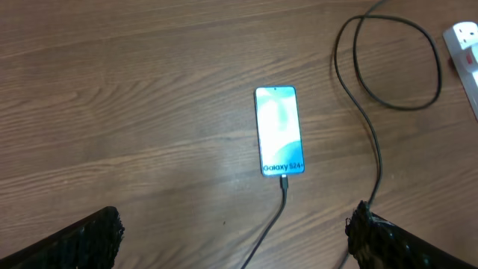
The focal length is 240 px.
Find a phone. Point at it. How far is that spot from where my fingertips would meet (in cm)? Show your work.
Where the fingertips would meet: at (237, 220), depth ≈ 9.5 cm
Phone: at (276, 100), depth ≈ 43.4 cm
Forward = object depth - fingertip depth = 43.4 - 9.5 = 33.9 cm
Right of the fingertips ≈ 6.7 cm
Down from the fingertips ≈ -9.5 cm
Total distance = sqrt(forward^2 + right^2 + down^2) = sqrt(33.9^2 + 6.7^2 + (-9.5)^2) = 35.8 cm
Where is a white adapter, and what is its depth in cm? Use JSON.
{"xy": [460, 36], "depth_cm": 48.2}
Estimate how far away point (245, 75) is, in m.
0.444
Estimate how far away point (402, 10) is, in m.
0.507
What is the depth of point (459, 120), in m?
0.479
